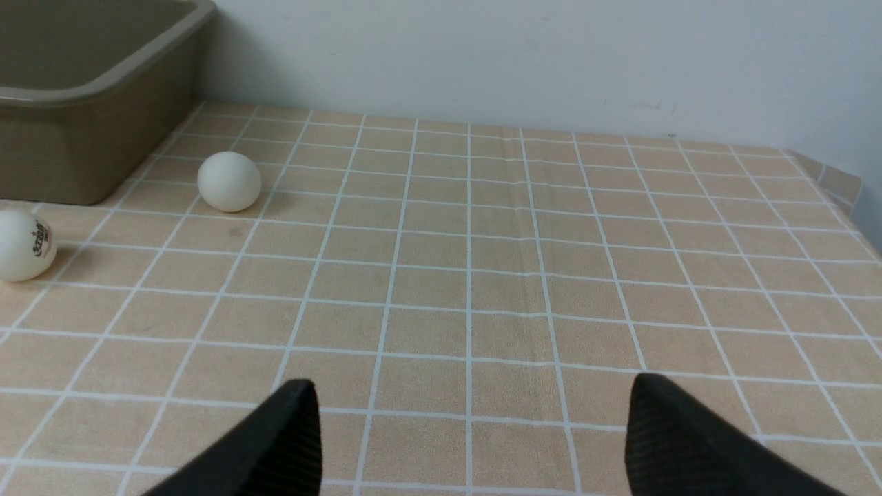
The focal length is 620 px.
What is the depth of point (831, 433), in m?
0.31
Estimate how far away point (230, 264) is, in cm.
38.3
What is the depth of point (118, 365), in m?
0.31
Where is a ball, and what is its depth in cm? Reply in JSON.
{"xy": [228, 180], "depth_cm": 40.9}
